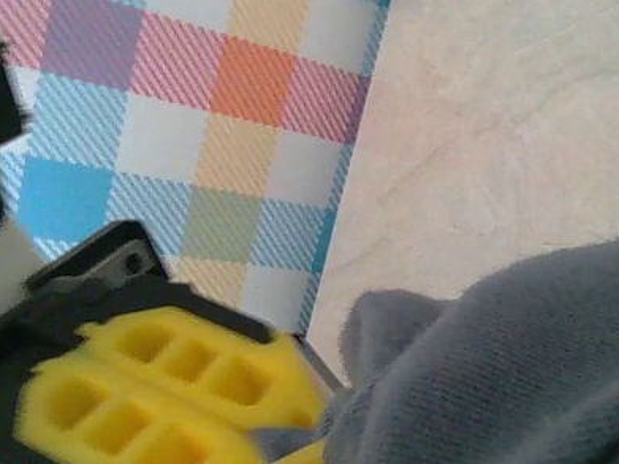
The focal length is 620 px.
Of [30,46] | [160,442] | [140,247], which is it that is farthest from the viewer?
[30,46]

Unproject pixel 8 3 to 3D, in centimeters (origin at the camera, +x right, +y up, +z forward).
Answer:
(-28.8, 21.9, 62.6)

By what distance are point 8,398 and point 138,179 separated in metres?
0.610

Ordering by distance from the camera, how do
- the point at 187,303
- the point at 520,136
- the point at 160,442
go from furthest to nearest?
the point at 520,136, the point at 187,303, the point at 160,442

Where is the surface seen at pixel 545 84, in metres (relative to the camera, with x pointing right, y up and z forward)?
(0.176, 0.110, 0.448)

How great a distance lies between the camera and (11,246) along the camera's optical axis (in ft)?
0.534

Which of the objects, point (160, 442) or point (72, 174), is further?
point (72, 174)

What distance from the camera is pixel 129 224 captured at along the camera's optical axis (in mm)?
181

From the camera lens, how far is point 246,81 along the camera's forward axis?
2.388 feet

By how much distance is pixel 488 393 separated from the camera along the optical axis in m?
0.065

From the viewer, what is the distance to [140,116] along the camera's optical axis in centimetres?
69.6

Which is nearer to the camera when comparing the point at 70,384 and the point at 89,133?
the point at 70,384

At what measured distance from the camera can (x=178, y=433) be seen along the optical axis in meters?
0.113

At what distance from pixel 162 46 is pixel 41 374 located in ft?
2.010

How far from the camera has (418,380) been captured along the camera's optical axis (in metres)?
0.067

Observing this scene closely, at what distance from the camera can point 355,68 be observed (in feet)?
2.528

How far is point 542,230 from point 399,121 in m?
0.248

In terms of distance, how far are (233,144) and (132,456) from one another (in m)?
0.649

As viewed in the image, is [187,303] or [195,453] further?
[187,303]

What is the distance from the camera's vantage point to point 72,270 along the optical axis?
16.9 cm

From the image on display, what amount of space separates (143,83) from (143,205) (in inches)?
5.28

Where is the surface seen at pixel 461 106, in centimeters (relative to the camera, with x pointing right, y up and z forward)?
(13.5, 11.1, 54.3)
